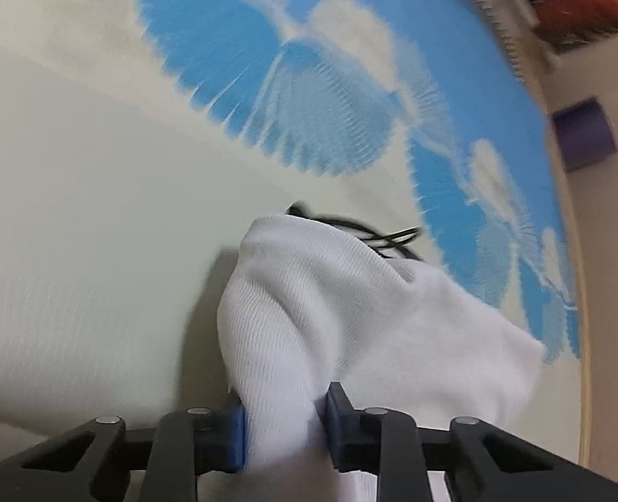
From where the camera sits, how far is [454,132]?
538mm

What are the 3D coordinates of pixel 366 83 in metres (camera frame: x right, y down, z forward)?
(0.059, -0.172, 0.401)

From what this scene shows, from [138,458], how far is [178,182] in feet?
0.481

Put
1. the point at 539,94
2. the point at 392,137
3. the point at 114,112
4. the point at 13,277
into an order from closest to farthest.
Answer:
1. the point at 13,277
2. the point at 114,112
3. the point at 392,137
4. the point at 539,94

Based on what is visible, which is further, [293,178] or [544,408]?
[544,408]

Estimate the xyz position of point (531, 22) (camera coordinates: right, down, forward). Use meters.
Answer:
(0.735, -0.774, 1.090)

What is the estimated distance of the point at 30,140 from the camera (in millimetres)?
151

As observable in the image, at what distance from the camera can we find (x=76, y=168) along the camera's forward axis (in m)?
0.165

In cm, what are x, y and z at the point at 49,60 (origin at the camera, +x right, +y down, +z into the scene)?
(-12.6, -9.8, 16.3)

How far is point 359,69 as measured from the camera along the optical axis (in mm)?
402

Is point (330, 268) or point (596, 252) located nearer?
point (330, 268)

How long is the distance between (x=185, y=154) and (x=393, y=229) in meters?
0.212

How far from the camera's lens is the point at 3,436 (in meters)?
0.115

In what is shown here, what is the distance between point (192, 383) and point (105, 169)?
107 mm

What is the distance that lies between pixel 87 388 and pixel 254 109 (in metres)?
0.214

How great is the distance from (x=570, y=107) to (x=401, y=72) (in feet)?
3.330

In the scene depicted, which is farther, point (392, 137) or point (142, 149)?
point (392, 137)

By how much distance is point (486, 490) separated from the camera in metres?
0.060

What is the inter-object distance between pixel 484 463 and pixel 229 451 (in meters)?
0.061

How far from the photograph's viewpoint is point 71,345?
0.146 m

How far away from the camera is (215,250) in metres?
0.208

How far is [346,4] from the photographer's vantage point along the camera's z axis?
426 millimetres

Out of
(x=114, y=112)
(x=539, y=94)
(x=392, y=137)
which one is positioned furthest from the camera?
(x=539, y=94)
